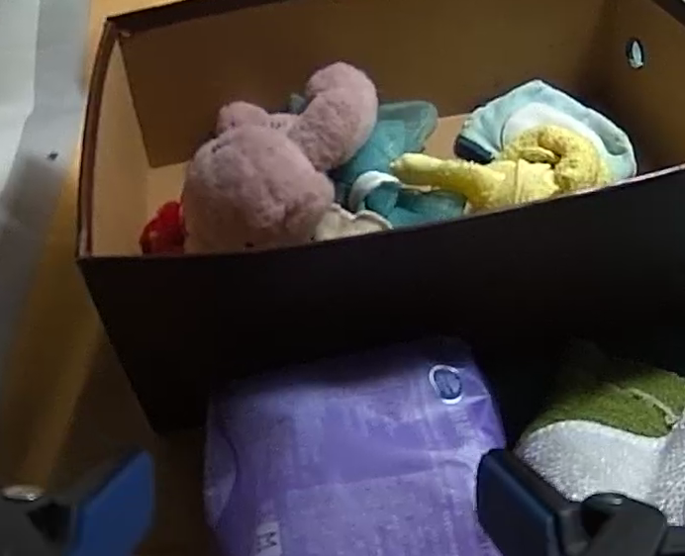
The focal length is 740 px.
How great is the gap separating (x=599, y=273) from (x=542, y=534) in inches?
7.69

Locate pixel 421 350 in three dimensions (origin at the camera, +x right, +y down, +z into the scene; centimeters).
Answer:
(2.9, 2.7, 26.8)

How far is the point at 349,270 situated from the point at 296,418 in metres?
0.05

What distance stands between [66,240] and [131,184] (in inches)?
2.96

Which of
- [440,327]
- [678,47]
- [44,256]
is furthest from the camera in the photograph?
[44,256]

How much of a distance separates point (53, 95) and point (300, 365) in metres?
0.34

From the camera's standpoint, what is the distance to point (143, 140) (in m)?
0.44

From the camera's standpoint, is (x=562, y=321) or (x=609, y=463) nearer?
(x=609, y=463)

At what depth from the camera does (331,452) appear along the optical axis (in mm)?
234

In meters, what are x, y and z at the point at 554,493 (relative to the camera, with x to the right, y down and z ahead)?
(0.035, 0.036, 0.116)

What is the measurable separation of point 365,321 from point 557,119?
233 millimetres

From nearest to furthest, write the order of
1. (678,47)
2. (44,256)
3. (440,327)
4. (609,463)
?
1. (609,463)
2. (440,327)
3. (678,47)
4. (44,256)

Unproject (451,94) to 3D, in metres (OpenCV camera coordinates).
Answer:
(0.071, -0.118, 0.463)

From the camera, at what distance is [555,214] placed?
0.25 meters

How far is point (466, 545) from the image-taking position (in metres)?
0.21

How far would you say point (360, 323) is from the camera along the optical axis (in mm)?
267

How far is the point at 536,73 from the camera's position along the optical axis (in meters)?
0.46

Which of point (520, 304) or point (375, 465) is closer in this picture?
point (375, 465)

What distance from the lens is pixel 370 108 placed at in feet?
1.31

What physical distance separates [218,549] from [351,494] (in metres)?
0.05

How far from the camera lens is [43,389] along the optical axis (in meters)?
0.35

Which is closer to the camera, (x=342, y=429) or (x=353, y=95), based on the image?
(x=342, y=429)

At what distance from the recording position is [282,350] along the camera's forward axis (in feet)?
0.89
